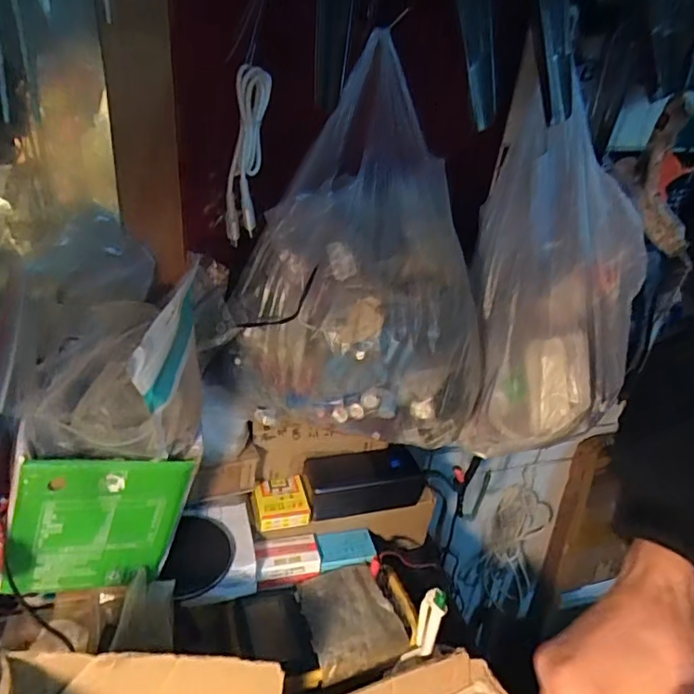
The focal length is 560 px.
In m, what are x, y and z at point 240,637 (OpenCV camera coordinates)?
(-0.101, 0.275, 0.530)

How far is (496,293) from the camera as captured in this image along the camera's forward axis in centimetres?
54.9

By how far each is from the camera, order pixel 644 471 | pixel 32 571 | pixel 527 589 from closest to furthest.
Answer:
pixel 644 471 < pixel 32 571 < pixel 527 589

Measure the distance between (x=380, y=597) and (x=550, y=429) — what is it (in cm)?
24.5

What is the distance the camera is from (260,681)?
1.324 feet

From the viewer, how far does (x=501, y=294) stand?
54.1 centimetres

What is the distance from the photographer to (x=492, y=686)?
497 millimetres

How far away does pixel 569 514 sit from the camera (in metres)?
0.943

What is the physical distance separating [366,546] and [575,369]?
0.299 m

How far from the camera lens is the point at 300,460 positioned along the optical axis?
643mm

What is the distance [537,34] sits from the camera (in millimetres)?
436

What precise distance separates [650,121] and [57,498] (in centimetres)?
69.6

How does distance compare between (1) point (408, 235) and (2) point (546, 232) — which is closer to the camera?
(1) point (408, 235)

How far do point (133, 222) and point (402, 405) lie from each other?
0.321 metres

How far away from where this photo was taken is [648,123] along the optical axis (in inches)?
24.75

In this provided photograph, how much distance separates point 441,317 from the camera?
476 mm

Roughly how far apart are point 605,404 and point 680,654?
296mm

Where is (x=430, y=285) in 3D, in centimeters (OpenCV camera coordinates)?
(7.0, -5.2, 47.5)

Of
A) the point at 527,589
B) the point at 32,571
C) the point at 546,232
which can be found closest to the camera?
the point at 32,571

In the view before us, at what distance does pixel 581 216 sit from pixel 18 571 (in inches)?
22.51

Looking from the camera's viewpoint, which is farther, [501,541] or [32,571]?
[501,541]

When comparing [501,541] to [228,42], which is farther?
[501,541]

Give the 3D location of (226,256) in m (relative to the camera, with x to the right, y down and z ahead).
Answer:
(-0.126, -0.095, 0.585)
